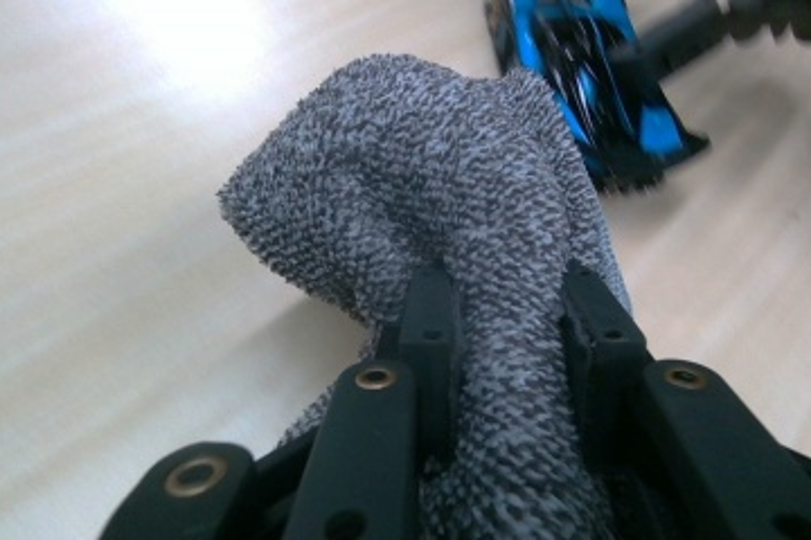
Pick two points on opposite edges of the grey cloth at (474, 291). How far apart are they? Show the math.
Actual span ~ 8.7 cm
Endpoints: (336, 75), (601, 488)
Span in the image = sqrt((601 - 336)**2 + (488 - 75)**2) = 491 px
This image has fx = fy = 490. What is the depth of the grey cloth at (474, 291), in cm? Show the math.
Distance = focal length * actual span / span in the image = 490 * 8.7 / 491 = 8.7 cm
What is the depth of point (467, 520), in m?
0.064
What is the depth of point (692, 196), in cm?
22.1
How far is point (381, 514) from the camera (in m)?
0.047
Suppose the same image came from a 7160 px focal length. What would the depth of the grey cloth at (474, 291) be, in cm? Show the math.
Distance = focal length * actual span / span in the image = 7160 * 8.7 / 491 = 126.9 cm
